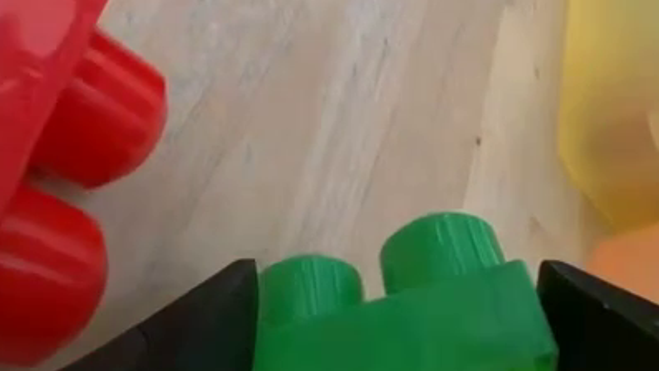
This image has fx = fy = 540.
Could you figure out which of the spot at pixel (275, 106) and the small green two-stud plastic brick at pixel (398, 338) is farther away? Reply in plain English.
Of the spot at pixel (275, 106) and the small green two-stud plastic brick at pixel (398, 338), the more distant from the viewpoint is the spot at pixel (275, 106).
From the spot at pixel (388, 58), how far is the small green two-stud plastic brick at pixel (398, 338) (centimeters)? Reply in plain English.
Going straight from the spot at pixel (388, 58) to the small green two-stud plastic brick at pixel (398, 338) covers 10.6 centimetres.
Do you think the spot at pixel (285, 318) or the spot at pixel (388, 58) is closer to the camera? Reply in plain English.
The nearer to the camera, of the spot at pixel (285, 318) and the spot at pixel (388, 58), is the spot at pixel (285, 318).
